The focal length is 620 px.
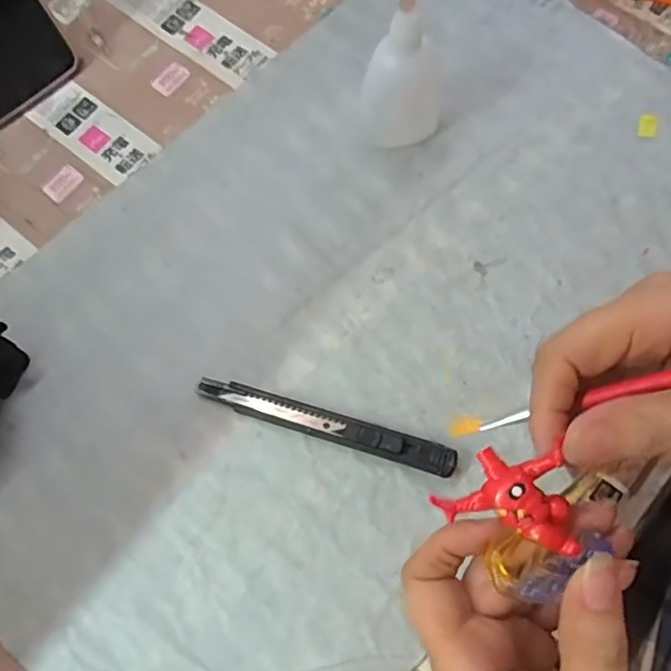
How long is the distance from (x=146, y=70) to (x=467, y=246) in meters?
0.236

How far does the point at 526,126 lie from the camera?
0.378 meters

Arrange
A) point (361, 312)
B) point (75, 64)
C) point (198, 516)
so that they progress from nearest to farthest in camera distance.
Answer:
point (198, 516), point (361, 312), point (75, 64)

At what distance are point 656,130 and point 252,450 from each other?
0.298 m

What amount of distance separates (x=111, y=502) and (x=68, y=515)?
23 mm

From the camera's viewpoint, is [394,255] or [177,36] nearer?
[394,255]

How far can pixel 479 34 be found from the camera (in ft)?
1.329

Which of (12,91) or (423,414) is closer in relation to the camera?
(423,414)

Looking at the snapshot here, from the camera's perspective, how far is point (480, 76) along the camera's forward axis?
1.289ft

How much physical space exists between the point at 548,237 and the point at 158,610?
286 millimetres

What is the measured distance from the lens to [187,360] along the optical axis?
1.104ft

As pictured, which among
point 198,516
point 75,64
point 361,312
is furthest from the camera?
point 75,64

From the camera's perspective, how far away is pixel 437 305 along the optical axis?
13.45 inches

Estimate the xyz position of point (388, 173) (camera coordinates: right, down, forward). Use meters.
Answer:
(0.031, -0.094, 0.369)

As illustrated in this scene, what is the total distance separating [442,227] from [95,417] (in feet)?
0.715

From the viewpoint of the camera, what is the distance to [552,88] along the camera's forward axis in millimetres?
385

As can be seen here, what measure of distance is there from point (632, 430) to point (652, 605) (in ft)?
0.821

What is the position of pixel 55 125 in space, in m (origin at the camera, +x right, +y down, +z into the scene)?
(-0.176, -0.131, 0.400)

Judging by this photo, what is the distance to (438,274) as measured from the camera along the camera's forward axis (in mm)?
348

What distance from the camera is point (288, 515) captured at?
306 millimetres

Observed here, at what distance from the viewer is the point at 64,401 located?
332 mm

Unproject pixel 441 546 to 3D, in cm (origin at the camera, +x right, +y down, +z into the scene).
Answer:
(3.7, 7.5, 21.4)
